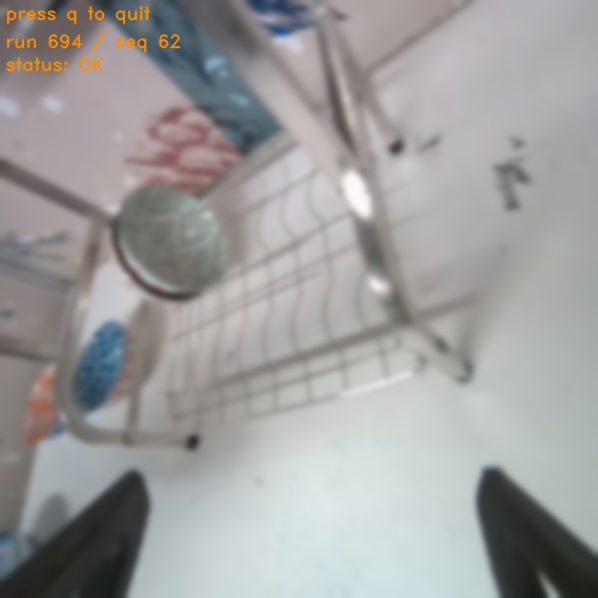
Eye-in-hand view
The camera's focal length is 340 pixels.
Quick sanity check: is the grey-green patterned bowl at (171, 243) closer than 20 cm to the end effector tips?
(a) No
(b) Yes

a

